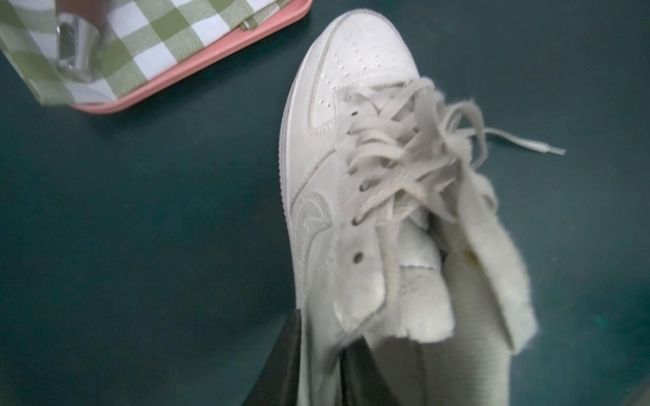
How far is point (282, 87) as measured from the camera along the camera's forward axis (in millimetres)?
187

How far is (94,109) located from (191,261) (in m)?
0.119

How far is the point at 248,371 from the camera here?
14.7cm

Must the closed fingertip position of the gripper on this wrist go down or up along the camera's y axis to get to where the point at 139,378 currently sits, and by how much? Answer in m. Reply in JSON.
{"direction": "down", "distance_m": 0.053}

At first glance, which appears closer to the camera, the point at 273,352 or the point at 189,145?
the point at 273,352

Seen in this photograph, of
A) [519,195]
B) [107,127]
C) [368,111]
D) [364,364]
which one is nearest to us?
[364,364]

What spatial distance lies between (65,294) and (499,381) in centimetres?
23.4

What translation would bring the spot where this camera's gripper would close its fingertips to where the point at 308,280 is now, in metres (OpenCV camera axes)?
(-0.007, -0.014, 0.013)

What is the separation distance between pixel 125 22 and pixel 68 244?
15.6cm

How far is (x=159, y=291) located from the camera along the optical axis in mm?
149

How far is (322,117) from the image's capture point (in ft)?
0.482

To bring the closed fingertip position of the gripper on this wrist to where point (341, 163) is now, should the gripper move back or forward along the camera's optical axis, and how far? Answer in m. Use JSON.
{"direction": "forward", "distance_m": 0.025}

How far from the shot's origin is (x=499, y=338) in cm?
8.0

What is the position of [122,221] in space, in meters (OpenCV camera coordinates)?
(-0.137, 0.015, 0.155)

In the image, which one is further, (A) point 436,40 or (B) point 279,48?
(A) point 436,40

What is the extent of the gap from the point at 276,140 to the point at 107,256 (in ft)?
0.443

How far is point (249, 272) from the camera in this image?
15.8 cm

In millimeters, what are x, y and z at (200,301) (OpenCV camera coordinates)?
(-82, 64, 151)

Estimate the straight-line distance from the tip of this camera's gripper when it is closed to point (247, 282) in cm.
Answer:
8.1

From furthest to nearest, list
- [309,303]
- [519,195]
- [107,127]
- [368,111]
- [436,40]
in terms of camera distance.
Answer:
[436,40] > [519,195] > [107,127] > [368,111] > [309,303]

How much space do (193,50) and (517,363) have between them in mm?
326

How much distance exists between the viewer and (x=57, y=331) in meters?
0.139

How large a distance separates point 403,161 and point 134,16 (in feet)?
0.741

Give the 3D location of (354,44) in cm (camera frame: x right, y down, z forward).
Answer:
(2.3, -10.4, 16.4)

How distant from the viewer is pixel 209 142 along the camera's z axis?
0.171m

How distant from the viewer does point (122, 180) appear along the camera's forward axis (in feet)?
0.523
